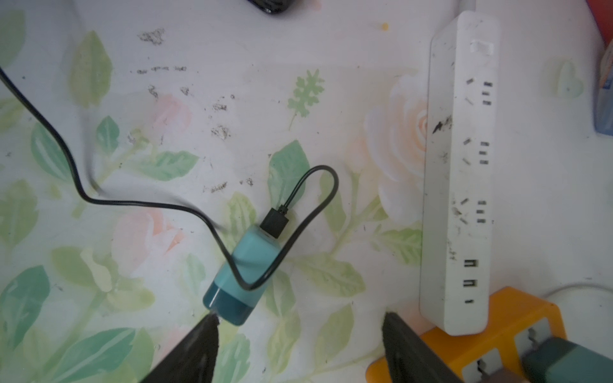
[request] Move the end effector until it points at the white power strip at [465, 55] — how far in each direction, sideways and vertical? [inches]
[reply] 4.7 inches right and 4.2 inches up to line up with the white power strip at [465, 55].
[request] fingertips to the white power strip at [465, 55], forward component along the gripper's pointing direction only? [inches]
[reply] I'd say 4.9 inches.
